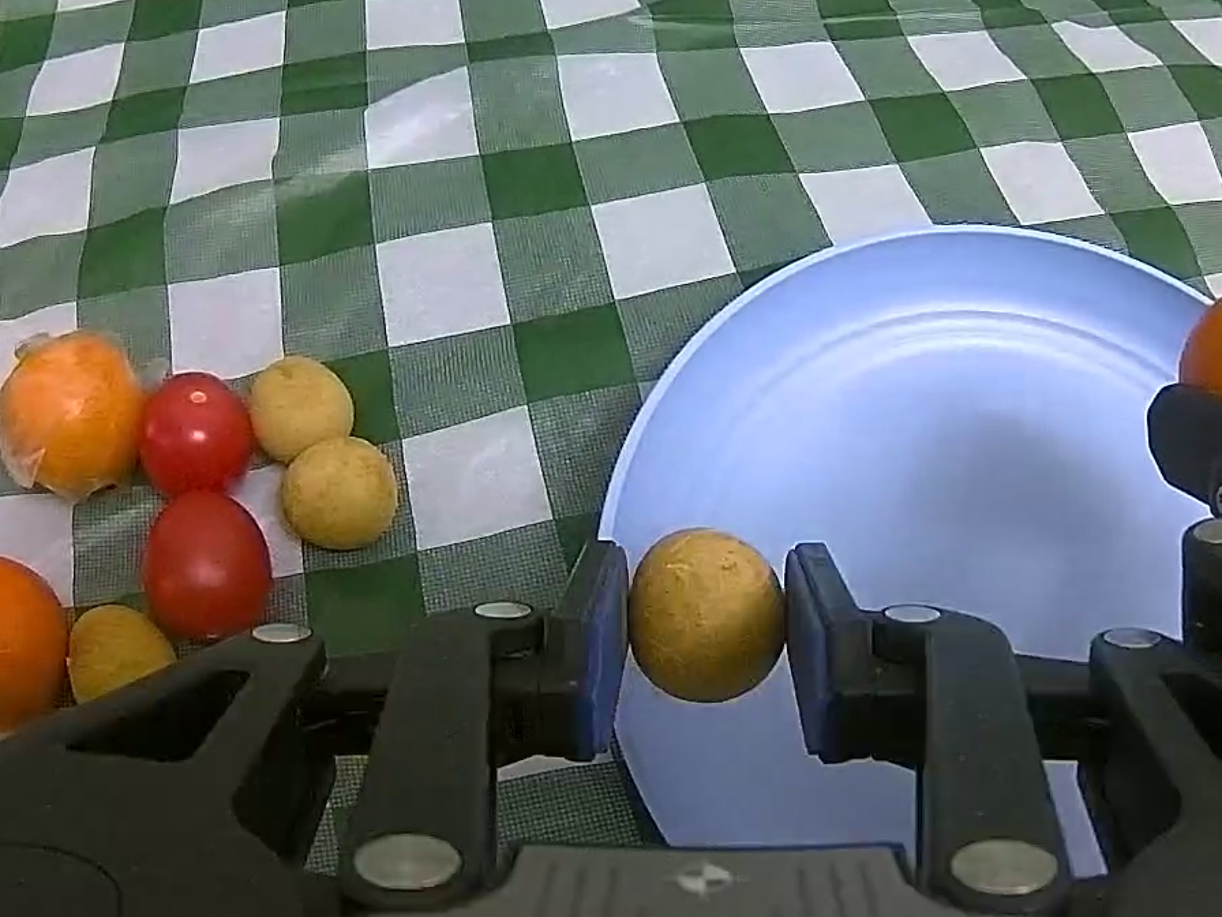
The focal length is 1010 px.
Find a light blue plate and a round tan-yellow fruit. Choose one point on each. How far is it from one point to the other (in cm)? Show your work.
Light blue plate: pixel (945, 422), depth ≈ 24.3 cm
Round tan-yellow fruit: pixel (707, 613), depth ≈ 13.3 cm
Offset across the image ≈ 6.0 cm
Depth offset = 24.3 − 13.3 = 11.0 cm
Distance = √(offset across the image² + depth offset²) = √(6.0² + 11.0²) = 12.5 cm
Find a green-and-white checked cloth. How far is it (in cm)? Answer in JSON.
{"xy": [741, 26], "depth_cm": 32.3}
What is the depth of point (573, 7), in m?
0.328
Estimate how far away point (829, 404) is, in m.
0.241
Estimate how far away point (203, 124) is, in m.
0.277
